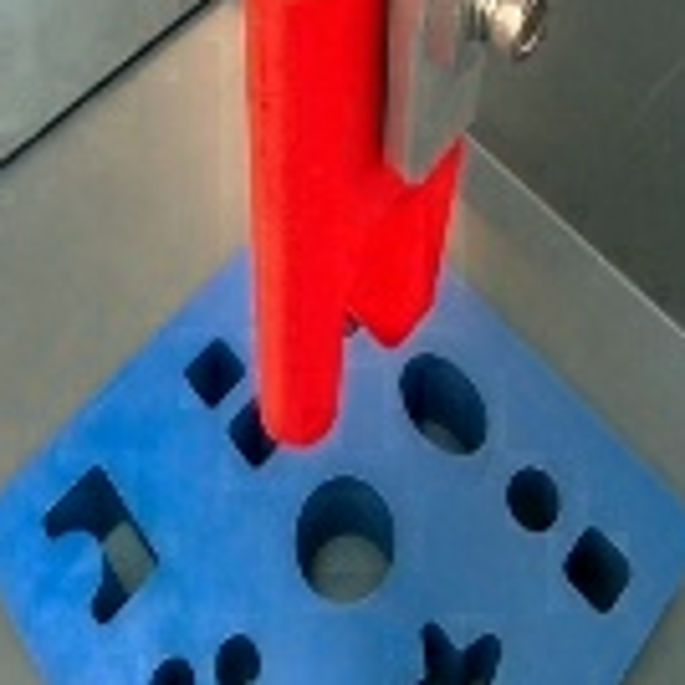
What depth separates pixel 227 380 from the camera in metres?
0.406

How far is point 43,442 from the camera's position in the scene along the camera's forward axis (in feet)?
1.406

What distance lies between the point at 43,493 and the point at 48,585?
33 millimetres

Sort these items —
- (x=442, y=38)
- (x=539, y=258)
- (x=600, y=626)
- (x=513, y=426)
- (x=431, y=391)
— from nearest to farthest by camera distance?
1. (x=442, y=38)
2. (x=600, y=626)
3. (x=513, y=426)
4. (x=431, y=391)
5. (x=539, y=258)

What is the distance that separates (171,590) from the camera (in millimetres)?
343

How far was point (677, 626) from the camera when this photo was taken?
0.378 m

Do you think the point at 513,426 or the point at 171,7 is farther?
the point at 171,7

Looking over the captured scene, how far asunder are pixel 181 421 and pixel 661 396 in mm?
248

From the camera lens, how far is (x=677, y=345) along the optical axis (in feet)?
1.434

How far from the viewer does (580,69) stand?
0.430 meters

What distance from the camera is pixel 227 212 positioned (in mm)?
487

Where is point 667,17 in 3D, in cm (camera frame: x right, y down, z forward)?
(16.0, -12.0, 38.6)

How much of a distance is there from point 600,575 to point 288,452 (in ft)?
0.473

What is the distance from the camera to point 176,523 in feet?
1.163

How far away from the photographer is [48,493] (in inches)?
14.27

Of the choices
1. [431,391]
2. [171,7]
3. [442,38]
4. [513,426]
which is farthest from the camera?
[171,7]

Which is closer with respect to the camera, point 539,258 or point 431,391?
point 431,391

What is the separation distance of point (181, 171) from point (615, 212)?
26.3cm

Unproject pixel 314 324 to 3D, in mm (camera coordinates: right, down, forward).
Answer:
(-6, -3, 161)

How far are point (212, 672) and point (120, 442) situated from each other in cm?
9.2

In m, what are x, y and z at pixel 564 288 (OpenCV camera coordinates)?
(0.126, -0.023, 0.455)

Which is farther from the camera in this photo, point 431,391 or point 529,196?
point 529,196

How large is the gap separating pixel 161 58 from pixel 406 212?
0.422 meters
